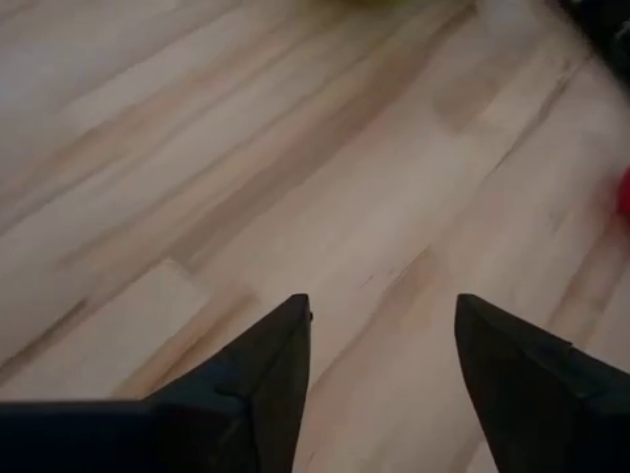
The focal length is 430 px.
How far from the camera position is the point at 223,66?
0.342 metres

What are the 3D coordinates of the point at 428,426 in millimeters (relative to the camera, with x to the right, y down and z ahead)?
(88, 147, 321)

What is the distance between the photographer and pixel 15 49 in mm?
296

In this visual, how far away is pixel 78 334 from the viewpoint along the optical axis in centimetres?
26.6

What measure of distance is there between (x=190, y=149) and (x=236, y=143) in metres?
0.034

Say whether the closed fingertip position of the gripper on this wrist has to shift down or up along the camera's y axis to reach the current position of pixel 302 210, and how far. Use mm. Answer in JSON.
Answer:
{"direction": "up", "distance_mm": 40}

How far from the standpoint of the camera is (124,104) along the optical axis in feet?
1.016

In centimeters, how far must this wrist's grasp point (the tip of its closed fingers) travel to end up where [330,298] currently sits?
21.6

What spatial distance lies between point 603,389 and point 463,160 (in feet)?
1.215

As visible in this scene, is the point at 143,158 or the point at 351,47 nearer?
the point at 143,158

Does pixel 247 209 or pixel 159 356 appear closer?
pixel 159 356

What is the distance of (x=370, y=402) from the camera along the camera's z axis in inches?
12.26

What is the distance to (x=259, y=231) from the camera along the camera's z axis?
318 millimetres

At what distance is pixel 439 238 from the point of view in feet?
1.208

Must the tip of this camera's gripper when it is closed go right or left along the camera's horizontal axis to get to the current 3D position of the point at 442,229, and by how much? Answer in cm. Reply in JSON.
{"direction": "right", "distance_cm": 9.5}

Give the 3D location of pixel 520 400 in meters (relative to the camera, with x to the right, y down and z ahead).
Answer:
(0.036, 0.028, 0.070)

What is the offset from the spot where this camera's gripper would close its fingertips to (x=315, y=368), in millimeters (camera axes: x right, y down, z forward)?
(-19, 75, 197)

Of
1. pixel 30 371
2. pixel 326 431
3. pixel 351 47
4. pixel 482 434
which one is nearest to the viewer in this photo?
pixel 30 371

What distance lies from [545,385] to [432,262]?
12.00 inches

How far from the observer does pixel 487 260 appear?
380 millimetres

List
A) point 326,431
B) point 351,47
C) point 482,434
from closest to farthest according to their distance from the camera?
point 326,431
point 482,434
point 351,47

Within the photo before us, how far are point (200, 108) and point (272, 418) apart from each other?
29.6 centimetres

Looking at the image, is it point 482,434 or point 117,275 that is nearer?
point 117,275

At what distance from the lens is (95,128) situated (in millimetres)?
299

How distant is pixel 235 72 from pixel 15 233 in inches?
7.42

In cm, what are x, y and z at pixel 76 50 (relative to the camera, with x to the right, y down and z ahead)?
(-16.4, -12.9, 30.9)

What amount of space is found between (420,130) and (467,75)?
0.326 feet
